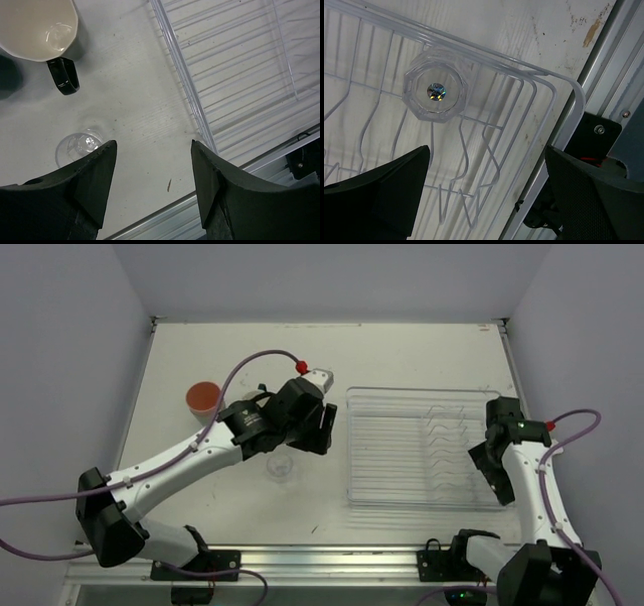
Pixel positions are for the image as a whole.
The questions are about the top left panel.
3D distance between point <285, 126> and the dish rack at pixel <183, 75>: 0.236 m.
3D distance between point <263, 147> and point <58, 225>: 0.395 m.
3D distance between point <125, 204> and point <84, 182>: 0.285 m.
